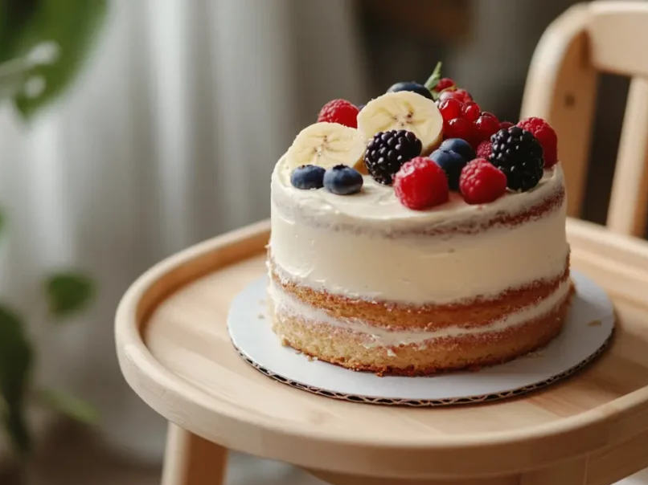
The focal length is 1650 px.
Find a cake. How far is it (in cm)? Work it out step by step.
Position in the image: (418, 236)
Opposite edges: (268, 250), (564, 221)
Apparent span = sqrt((564 - 268)^2 + (250 - 221)^2) = 297 px
Physical span: about 12.0 cm
Distance = focal length * physical span / apparent span = 1650 * 12.0 / 297 = 66.7 cm
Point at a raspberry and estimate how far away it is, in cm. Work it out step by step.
Position in the image: (420, 184)
Opposite edges: (395, 175), (448, 193)
Apparent span = sqrt((448 - 395)^2 + (193 - 175)^2) = 56 px
Physical span: about 2.2 cm
Distance = focal length * physical span / apparent span = 1650 * 2.2 / 56 = 64.8 cm
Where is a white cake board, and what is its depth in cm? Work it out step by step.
Position in the image: (424, 389)
Opposite edges: (247, 359), (603, 349)
Apparent span = sqrt((603 - 247)^2 + (359 - 349)^2) = 356 px
Physical span: about 14.4 cm
Distance = focal length * physical span / apparent span = 1650 * 14.4 / 356 = 66.7 cm
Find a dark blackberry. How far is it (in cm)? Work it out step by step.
Position in the image: (518, 157)
Opposite edges: (504, 129), (532, 187)
Apparent span = sqrt((532 - 504)^2 + (187 - 129)^2) = 64 px
Physical span: about 2.6 cm
Distance = focal length * physical span / apparent span = 1650 * 2.6 / 64 = 67.0 cm
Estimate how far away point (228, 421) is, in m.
0.618
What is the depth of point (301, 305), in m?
0.677
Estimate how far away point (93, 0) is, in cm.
87.8
